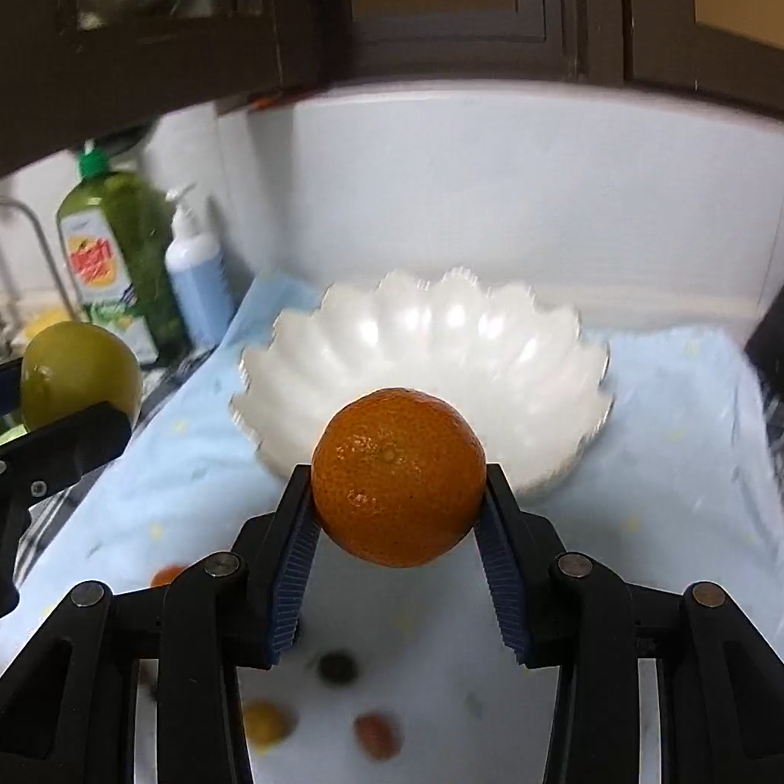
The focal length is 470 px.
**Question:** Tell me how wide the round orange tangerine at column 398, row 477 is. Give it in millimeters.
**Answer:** 39 mm

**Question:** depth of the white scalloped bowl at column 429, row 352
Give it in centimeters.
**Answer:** 44.4 cm

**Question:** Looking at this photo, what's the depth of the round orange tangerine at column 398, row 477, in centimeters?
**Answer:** 9.4 cm

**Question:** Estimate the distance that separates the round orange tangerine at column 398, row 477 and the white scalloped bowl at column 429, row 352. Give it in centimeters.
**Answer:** 35.2 cm

